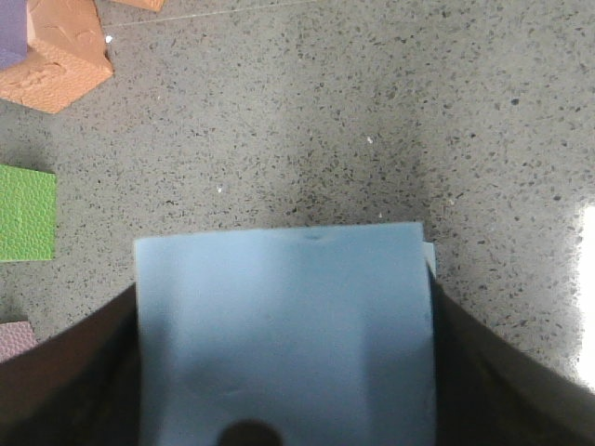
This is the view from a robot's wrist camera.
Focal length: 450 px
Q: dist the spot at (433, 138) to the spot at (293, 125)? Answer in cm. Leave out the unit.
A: 7.6
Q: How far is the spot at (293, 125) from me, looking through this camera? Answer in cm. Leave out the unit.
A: 25.2
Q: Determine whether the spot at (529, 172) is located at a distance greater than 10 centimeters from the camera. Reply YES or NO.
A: YES
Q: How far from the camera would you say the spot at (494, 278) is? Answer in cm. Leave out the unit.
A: 20.4
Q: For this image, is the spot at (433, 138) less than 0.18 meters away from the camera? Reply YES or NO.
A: NO
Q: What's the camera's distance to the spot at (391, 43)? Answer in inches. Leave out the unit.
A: 9.3
